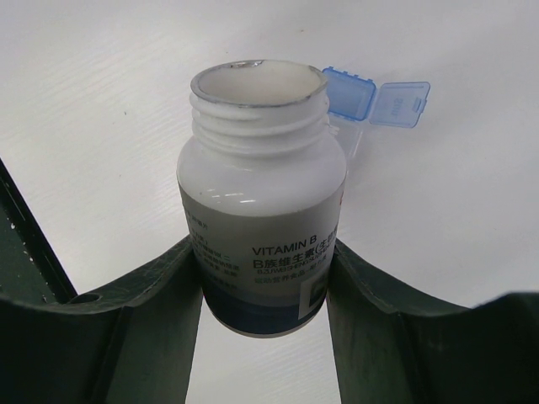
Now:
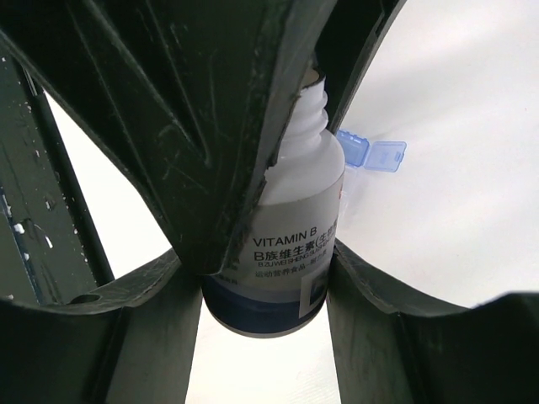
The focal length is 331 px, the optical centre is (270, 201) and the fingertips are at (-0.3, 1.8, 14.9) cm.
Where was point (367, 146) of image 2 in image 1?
[373, 90]
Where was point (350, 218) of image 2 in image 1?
[353, 189]
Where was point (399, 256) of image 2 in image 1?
[419, 233]
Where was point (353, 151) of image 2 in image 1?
[353, 98]
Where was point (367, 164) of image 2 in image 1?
[374, 117]
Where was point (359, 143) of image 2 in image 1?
[361, 87]
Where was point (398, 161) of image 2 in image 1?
[418, 111]
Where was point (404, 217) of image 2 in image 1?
[426, 184]
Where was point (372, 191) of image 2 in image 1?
[382, 153]
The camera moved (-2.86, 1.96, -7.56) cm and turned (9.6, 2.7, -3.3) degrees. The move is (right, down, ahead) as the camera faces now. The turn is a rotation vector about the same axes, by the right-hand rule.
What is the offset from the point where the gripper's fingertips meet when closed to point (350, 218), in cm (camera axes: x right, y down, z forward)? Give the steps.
Match in image 1: (353, 189)
Lens distortion: small
Without the rotation = (353, 189) rotated by (-9.6, -2.7, 3.3) degrees = (336, 249)
Parallax in y = 249 - 218 = 31 px
Pixels from centre = 249 - 201 = 48 px
Depth = (focal length * move down - pixels from centre * move ahead) / parallax = (331 * 1.96 - 48 * (-7.56)) / 31 = (648.76 - (-362.88)) / 31 = 1011.64 / 31 = 32.6 cm
Right of the camera = (x - centre x) * depth / focal length = (350 - 270) * 32.6 / 331 = 7.9 cm
Down from the camera = (y - centre y) * depth / focal length = (218 - 201) * 32.6 / 331 = 1.7 cm
From the fingertips = (right, down, depth) - fingertips = (7.9, 1.7, 32.6) - (-0.3, 1.8, 14.9) = (8.2, -0.1, 17.7) cm
Would closing now pinch that exact spot? no
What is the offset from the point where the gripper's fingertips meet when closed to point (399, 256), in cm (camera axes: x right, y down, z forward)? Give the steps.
Match in image 1: (419, 233)
Lens distortion: small
Without the rotation = (419, 233) rotated by (-9.6, -2.7, 3.3) degrees = (401, 298)
Parallax in y = 298 - 256 = 42 px
Pixels from centre = 298 - 201 = 97 px
Depth = (focal length * move down - pixels from centre * move ahead) / parallax = (331 * 1.96 - 97 * (-7.56)) / 42 = (648.76 - (-733.32)) / 42 = 1382.08 / 42 = 32.9 cm
Right of the camera = (x - centre x) * depth / focal length = (399 - 270) * 32.9 / 331 = 12.8 cm
Down from the camera = (y - centre y) * depth / focal length = (256 - 201) * 32.9 / 331 = 5.5 cm
From the fingertips = (right, down, depth) - fingertips = (12.8, 5.5, 32.9) - (-0.3, 1.8, 14.9) = (13.1, 3.7, 18.0) cm
Would closing now pinch that exact spot? no
